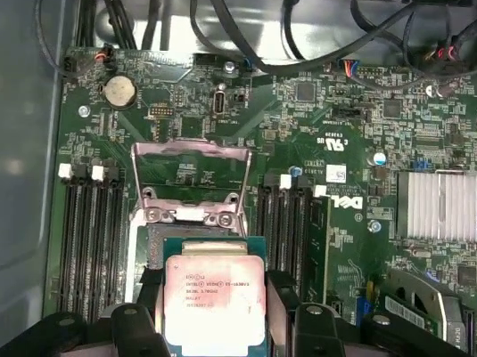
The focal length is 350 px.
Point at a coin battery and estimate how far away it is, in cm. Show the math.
Pixel: (119, 91)
Edges: (112, 76), (128, 107)
Size in the image = √((128 − 112)² + (107 − 76)²) = 35 px
Actual size ≈ 2.3 cm
Depth = focal length × actual size / size in the image = 350 × 2.3 / 35 = 23.0 cm
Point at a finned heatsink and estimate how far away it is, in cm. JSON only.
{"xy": [440, 206], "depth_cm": 22.3}
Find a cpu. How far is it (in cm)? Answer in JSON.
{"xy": [214, 297], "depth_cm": 15.0}
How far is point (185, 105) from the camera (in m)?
0.237
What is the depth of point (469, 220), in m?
0.225
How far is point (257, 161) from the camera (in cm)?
23.4
